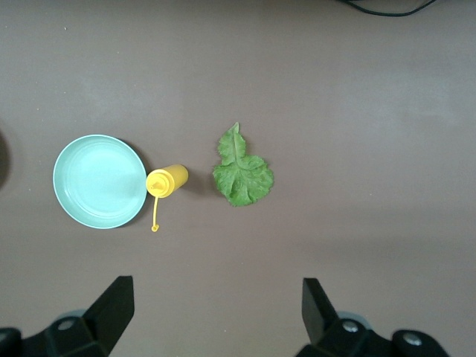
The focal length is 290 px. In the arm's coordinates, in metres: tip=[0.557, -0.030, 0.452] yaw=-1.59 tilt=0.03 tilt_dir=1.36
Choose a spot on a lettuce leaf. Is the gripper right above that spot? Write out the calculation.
Lettuce leaf: at (243, 176)
Spot straight below the gripper: (238, 185)
Error right in the image ≈ 0.011 m
Error up in the image ≈ 0.018 m
Image right, in the arm's axes = (cos(yaw), sin(yaw)) = (cos(-1.59), sin(-1.59)) = (-0.019, -1.000)
Image up, in the arm's axes = (-sin(yaw), cos(yaw)) = (1.000, -0.019)
Move = error right × image right + error up × image up = 0.011 × (-0.019, -1.000) + 0.018 × (1.000, -0.019) = (0.018, -0.011) m
Goal = tip + move = (0.557, -0.030) + (0.018, -0.011) = (0.575, -0.041) m
Length of the move = √(0.018² + (-0.011)²) = 0.021 m
Lined up (within 0.02 m)? 0.021 ≥ 0.02, so no
